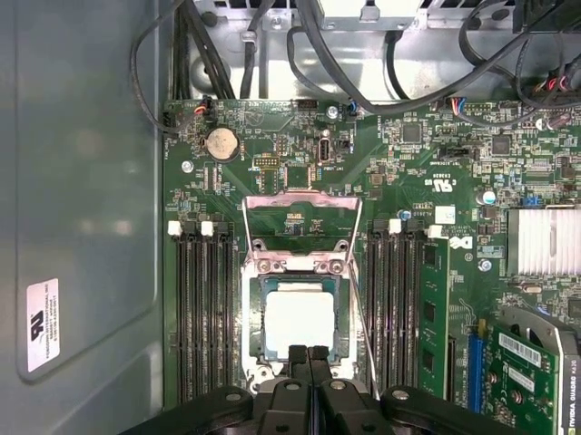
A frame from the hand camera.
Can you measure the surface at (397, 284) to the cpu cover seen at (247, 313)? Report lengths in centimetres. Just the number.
9.9
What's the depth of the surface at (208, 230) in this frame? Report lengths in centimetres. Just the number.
22.0
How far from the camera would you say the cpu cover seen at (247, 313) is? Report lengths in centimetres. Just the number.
23.5
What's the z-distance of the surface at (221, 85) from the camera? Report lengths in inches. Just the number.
9.7
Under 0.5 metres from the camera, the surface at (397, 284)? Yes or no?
Yes
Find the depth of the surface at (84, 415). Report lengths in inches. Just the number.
6.2
